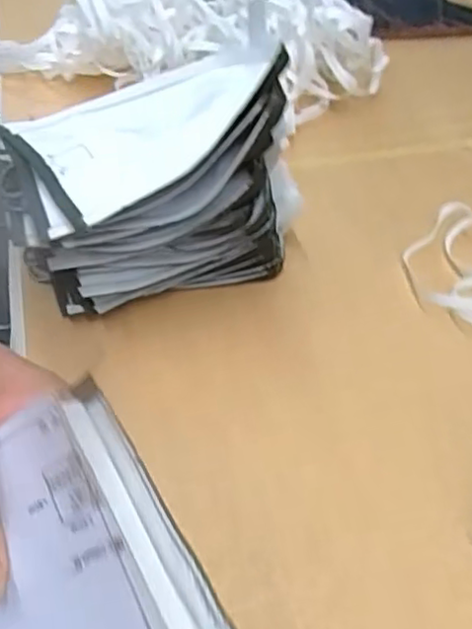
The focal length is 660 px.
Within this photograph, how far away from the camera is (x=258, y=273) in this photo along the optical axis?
0.524 meters

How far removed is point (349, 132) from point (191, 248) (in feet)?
0.909

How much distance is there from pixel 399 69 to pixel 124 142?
0.434m

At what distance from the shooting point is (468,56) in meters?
0.791

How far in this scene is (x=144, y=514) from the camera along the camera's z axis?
20.5cm

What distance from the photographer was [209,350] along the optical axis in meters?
0.478

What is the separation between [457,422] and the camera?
0.451 meters

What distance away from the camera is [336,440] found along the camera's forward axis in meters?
0.435

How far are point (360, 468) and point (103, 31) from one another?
486 mm

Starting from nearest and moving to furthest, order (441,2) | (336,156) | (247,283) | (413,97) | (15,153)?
(15,153) → (247,283) → (336,156) → (413,97) → (441,2)

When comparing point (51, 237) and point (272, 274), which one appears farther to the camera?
point (272, 274)

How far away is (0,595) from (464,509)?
0.288m

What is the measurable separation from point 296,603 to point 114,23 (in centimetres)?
54.1

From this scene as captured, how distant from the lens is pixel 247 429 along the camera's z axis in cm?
43.5

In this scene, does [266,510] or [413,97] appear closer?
[266,510]

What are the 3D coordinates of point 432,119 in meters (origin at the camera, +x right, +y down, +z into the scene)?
(0.198, -0.197, 0.694)

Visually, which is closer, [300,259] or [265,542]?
[265,542]

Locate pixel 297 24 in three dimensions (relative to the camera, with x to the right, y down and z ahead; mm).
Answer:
(62, -296, 691)

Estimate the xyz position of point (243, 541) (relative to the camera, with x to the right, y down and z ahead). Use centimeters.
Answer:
(0.4, 13.3, 38.3)

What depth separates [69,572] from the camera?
21.2cm

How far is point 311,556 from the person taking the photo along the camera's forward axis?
380mm

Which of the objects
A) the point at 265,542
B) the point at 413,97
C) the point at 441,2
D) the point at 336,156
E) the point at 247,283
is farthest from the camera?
the point at 441,2

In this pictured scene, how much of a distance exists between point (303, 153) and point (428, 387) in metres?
0.288
